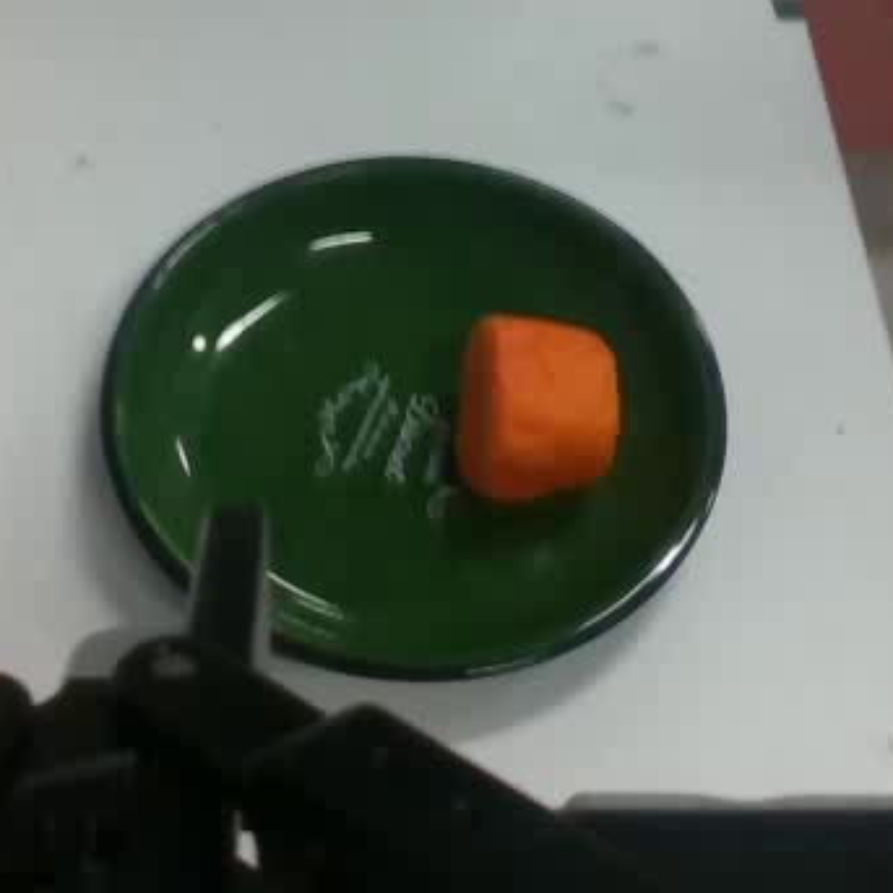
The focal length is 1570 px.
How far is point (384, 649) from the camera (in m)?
0.51
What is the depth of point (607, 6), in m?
0.74
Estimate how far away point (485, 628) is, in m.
0.52
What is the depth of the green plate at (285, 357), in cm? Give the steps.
True span ≈ 22.0 cm
Opposite edges: (102, 419), (725, 419)
Apparent span = 725 - 102 = 623 px
Depth = focal length * true span / apparent span = 1570 * 22.0 / 623 = 55.4 cm
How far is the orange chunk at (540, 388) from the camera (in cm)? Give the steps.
True span ≈ 6.1 cm
Opposite edges: (540, 321), (540, 495)
Apparent span = 495 - 321 = 174 px
Depth = focal length * true span / apparent span = 1570 * 6.1 / 174 = 55.0 cm
